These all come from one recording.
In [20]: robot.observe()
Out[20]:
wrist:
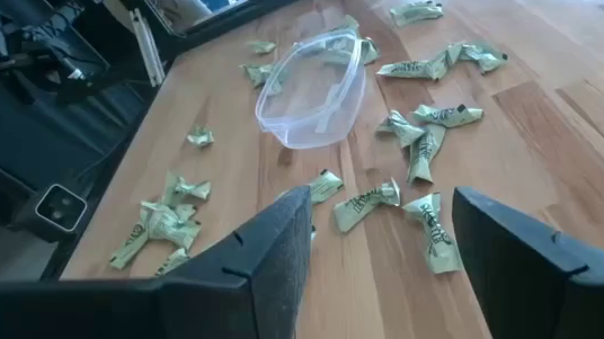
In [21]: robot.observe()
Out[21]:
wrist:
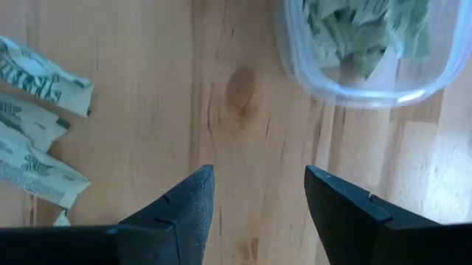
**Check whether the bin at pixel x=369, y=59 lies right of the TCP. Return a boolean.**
True

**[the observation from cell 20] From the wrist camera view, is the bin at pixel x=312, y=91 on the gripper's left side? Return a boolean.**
True

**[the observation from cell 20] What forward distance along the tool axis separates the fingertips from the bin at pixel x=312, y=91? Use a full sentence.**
Counting only the direction the gripper points, the bin at pixel x=312, y=91 is ahead of the jaw tips by 32.8 cm.

